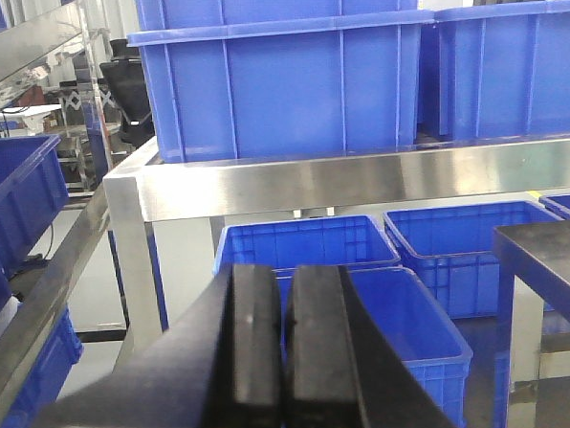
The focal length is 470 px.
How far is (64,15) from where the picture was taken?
3.234ft

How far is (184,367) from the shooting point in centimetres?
7.4

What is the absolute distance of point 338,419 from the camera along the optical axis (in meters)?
0.074

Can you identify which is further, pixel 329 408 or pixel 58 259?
pixel 58 259

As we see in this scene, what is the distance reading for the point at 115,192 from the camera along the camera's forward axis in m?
0.528

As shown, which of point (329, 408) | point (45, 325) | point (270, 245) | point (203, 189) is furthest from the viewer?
point (270, 245)

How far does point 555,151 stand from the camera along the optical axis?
551 millimetres

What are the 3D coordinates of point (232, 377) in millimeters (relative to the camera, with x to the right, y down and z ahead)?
(-9, 28, 84)

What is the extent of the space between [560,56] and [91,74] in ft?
3.225

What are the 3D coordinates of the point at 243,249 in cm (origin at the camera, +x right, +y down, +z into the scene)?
(-11.5, 9.8, 130.9)

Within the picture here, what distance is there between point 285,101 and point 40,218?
0.720 m

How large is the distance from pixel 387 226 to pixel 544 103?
694 millimetres

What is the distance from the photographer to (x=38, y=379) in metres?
1.010

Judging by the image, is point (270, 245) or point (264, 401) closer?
point (264, 401)

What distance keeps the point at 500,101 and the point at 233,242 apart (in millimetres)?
844

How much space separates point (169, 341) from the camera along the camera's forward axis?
83 mm

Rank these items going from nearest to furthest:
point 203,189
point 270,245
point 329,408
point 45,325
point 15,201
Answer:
point 329,408, point 203,189, point 45,325, point 15,201, point 270,245

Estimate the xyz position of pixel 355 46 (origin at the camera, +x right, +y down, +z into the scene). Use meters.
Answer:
(0.081, -0.192, 0.538)

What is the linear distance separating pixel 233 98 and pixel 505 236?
355 mm

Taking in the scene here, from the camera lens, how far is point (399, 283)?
1016mm

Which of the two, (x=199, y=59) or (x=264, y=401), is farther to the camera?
(x=199, y=59)

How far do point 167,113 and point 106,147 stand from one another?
68.5cm

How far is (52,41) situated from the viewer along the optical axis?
0.938 metres
